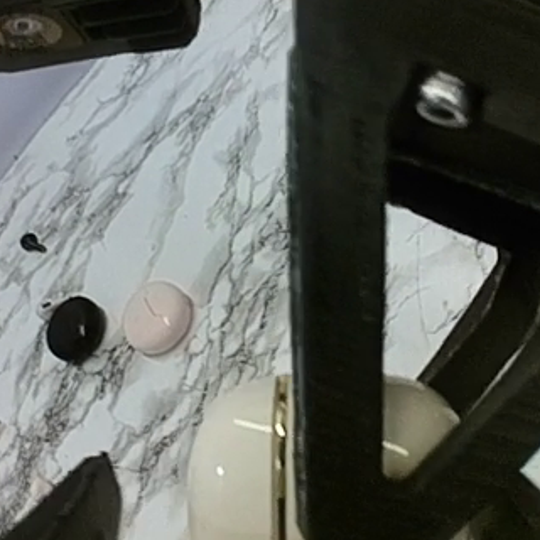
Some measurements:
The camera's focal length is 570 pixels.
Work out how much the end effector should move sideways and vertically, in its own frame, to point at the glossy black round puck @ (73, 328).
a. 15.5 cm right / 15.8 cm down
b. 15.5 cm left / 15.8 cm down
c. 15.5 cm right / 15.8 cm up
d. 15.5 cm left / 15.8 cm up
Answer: b. 15.5 cm left / 15.8 cm down
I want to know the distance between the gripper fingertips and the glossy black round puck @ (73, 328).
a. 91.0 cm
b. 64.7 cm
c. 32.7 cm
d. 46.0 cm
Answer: c. 32.7 cm
